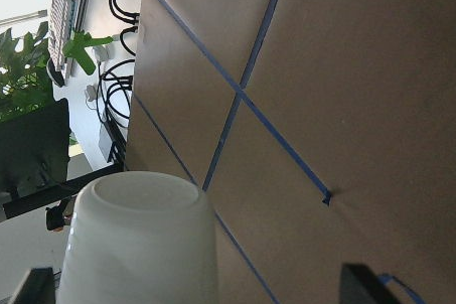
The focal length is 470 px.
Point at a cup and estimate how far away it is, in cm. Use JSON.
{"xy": [138, 259], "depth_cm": 16.6}
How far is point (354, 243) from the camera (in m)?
0.462
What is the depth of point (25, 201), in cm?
117.3
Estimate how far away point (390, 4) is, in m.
0.345
